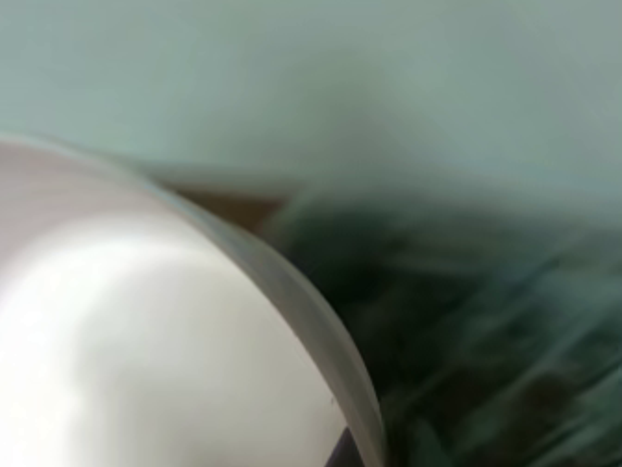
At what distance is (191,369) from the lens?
123 mm

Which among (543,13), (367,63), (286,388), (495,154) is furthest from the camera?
(495,154)

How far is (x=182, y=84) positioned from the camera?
0.37m

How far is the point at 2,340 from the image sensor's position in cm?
12.9

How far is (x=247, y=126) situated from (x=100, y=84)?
89mm

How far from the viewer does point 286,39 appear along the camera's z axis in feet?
1.12

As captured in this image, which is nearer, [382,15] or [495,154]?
[382,15]

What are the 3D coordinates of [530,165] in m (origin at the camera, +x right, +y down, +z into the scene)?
(0.149, -0.046, 0.395)

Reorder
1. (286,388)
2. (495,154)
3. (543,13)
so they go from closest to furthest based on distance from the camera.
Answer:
(286,388)
(543,13)
(495,154)

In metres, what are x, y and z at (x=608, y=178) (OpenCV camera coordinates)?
(0.205, -0.038, 0.397)

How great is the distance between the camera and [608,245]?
0.35 m

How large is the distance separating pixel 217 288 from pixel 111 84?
29.1 cm

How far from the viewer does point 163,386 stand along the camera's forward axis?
0.409ft

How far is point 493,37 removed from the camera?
32.7cm

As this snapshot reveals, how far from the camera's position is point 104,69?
368 millimetres

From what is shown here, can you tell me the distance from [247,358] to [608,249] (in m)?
0.31

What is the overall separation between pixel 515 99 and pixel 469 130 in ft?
0.12

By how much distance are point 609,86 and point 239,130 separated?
0.23 m

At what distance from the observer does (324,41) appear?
33.9 centimetres

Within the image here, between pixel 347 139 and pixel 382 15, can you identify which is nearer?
pixel 382 15

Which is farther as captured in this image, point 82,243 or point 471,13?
point 471,13

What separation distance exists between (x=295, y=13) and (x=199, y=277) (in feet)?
0.79

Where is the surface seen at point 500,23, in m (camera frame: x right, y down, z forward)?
(0.103, -0.114, 0.319)
